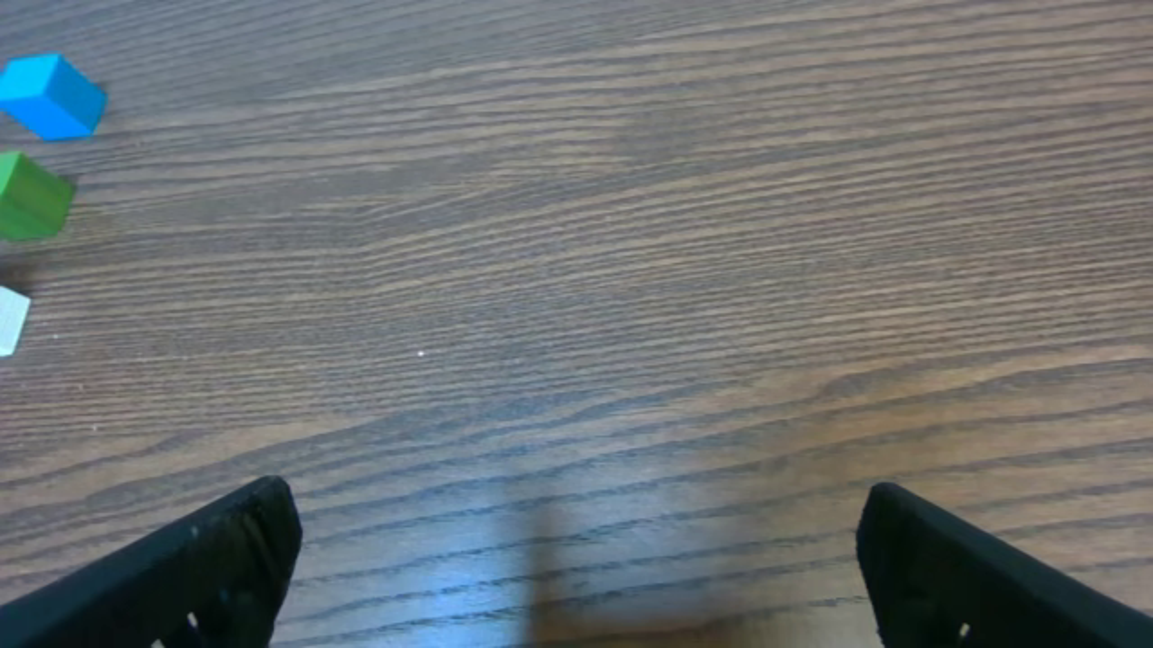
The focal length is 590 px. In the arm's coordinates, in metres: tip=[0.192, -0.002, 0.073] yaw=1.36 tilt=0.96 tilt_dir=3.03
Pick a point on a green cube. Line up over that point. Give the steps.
Green cube: pixel (33, 191)
Where the gripper would land: (615, 560)
Error right in the image ≈ -0.249 m
Error up in the image ≈ 0.143 m
Image right, in the arm's axes = (cos(yaw), sin(yaw)) = (cos(1.36), sin(1.36)) = (0.209, 0.978)
Image up, in the arm's axes = (-sin(yaw), cos(yaw)) = (-0.978, 0.209)
Move = error right × image right + error up × image up = -0.249 × (0.209, 0.978) + 0.143 × (-0.978, 0.209) = (-0.192, -0.214) m
Goal = tip + move = (0.192, -0.002) + (-0.192, -0.214) = (0.000, -0.216) m
Length of the move = √((-0.192)² + (-0.214)²) = 0.288 m
Lined up already (within 0.02 m)? 0.288 ≥ 0.02, so no
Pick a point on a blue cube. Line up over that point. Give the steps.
Blue cube: pixel (49, 98)
Where the gripper would land: (615, 560)
Error right in the image ≈ -0.260 m
Error up in the image ≈ 0.194 m
Image right, in the arm's axes = (cos(yaw), sin(yaw)) = (cos(1.36), sin(1.36)) = (0.209, 0.978)
Image up, in the arm's axes = (-sin(yaw), cos(yaw)) = (-0.978, 0.209)
Move = error right × image right + error up × image up = -0.260 × (0.209, 0.978) + 0.194 × (-0.978, 0.209) = (-0.244, -0.214) m
Goal = tip + move = (0.192, -0.002) + (-0.244, -0.214) = (-0.052, -0.216) m
Length of the move = √((-0.244)² + (-0.214)²) = 0.325 m
Lined up already (within 0.02 m)? 0.325 ≥ 0.02, so no
